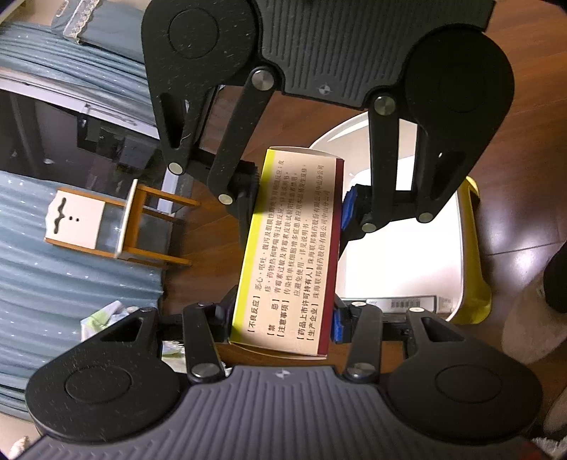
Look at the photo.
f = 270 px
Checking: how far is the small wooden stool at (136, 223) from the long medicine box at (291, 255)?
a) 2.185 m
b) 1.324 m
b
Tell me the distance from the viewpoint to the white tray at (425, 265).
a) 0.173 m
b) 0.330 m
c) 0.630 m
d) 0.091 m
b
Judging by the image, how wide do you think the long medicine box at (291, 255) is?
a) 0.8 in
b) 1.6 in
b
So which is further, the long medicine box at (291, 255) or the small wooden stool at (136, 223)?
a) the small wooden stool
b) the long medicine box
a
